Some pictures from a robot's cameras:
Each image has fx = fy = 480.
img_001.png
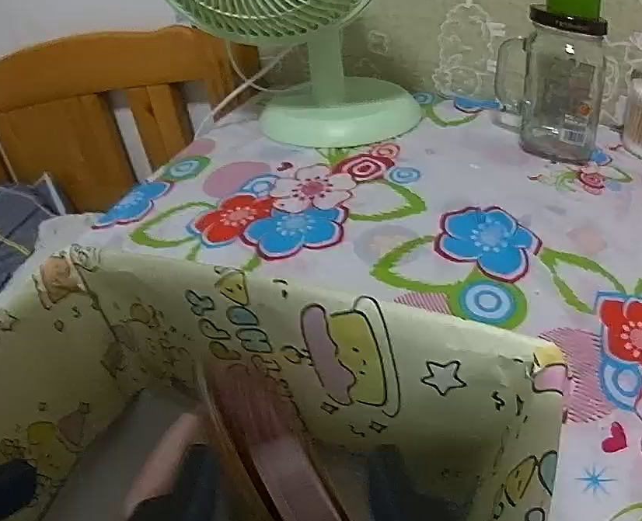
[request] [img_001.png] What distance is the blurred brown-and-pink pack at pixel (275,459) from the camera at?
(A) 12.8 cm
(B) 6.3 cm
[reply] (A)
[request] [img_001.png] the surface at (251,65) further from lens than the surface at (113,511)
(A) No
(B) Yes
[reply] (B)
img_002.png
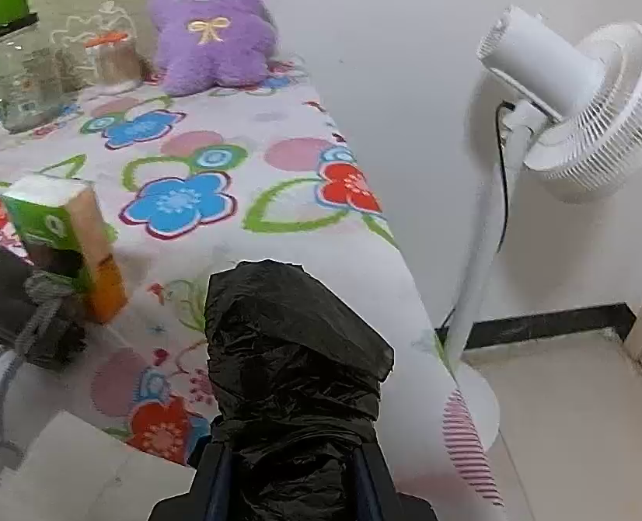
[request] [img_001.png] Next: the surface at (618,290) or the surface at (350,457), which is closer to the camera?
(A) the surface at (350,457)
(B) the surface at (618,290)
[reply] (A)
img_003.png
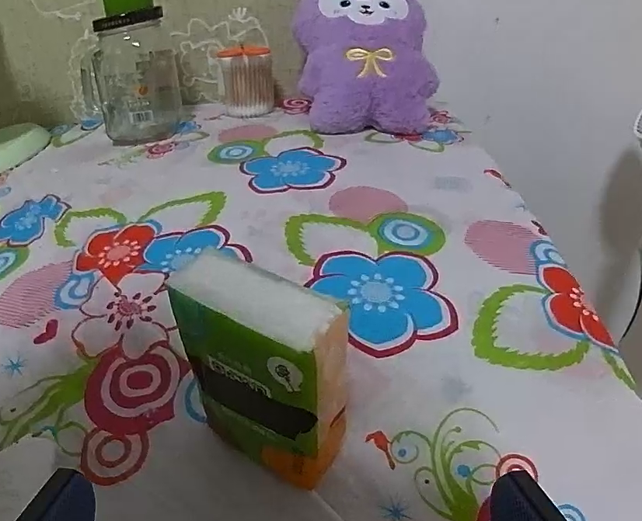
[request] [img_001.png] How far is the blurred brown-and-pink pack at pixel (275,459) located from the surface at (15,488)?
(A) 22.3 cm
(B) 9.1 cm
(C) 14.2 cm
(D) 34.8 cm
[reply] (B)
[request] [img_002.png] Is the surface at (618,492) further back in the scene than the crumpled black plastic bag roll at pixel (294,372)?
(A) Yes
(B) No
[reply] (A)
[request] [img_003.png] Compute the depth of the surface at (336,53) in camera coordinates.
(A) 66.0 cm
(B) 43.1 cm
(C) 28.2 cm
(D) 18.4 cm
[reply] (B)
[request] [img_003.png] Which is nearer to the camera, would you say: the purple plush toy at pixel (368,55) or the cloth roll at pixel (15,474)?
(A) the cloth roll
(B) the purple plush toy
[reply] (A)
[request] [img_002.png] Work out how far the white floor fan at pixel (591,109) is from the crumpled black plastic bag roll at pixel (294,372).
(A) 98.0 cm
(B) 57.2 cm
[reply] (B)
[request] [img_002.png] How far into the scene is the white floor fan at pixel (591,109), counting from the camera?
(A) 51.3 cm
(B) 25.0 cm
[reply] (A)
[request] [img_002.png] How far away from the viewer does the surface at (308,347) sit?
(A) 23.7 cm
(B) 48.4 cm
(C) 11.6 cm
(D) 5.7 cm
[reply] (C)
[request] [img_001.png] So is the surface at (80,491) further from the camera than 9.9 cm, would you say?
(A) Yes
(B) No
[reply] (A)
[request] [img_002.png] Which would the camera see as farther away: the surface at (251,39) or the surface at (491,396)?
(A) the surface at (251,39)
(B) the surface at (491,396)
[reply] (B)
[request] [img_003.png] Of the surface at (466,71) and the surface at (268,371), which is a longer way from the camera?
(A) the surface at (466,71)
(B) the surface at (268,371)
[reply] (A)
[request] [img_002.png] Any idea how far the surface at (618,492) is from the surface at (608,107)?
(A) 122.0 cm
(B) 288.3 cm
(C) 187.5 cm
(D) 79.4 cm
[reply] (D)
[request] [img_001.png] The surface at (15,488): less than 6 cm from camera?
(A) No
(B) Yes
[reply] (A)
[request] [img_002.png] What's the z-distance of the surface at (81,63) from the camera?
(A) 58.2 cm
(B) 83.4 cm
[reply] (A)
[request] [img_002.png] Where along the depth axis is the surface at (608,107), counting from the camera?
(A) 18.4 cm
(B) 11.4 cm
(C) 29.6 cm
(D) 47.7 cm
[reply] (D)
